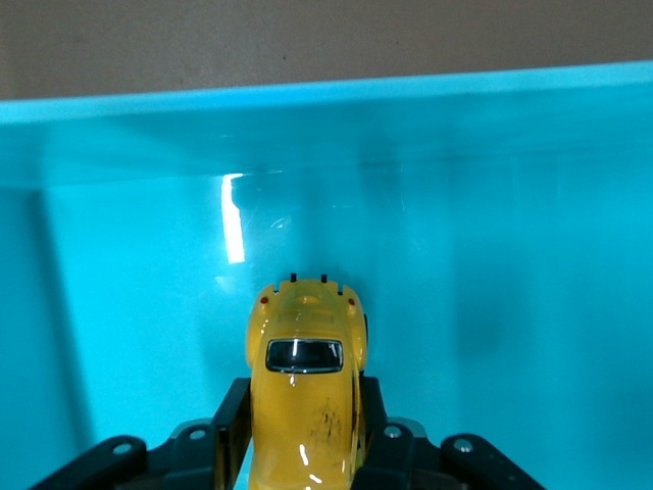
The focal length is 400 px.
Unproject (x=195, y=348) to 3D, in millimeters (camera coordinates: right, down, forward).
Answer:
(-64, 47, 188)

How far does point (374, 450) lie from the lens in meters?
0.107

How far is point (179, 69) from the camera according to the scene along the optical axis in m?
0.171

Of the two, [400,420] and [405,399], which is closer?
[400,420]

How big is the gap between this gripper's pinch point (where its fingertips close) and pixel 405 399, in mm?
59

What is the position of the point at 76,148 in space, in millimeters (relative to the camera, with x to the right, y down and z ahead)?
(-68, -27, 106)

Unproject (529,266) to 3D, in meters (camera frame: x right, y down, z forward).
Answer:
(0.094, 0.008, 0.186)

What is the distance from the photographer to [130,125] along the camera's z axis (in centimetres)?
8.7

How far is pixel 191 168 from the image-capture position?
0.159 meters

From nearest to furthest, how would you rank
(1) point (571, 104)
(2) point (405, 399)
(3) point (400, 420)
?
(1) point (571, 104)
(3) point (400, 420)
(2) point (405, 399)

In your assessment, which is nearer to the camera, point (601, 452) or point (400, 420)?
point (400, 420)

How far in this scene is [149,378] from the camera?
190mm

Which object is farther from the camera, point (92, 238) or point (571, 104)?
point (92, 238)

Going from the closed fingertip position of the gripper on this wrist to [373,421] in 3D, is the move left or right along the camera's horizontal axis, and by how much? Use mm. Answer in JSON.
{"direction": "right", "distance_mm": 24}

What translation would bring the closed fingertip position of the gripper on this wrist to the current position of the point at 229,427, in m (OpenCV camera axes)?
(-0.022, -0.006, -0.040)

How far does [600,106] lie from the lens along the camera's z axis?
10.3 centimetres

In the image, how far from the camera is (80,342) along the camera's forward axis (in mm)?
186

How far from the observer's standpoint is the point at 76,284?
0.182 metres

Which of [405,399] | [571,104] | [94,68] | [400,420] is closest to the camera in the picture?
[571,104]

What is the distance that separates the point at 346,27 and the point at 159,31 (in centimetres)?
8.1

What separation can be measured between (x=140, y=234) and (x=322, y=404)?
11.2 cm

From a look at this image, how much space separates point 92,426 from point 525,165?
0.241 metres

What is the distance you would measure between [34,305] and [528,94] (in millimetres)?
208

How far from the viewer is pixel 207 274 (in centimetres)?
18.2

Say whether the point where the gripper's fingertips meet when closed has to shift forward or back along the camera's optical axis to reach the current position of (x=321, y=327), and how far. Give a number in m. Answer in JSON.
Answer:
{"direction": "back", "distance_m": 0.020}

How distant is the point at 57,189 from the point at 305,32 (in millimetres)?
131

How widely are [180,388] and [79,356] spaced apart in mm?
50
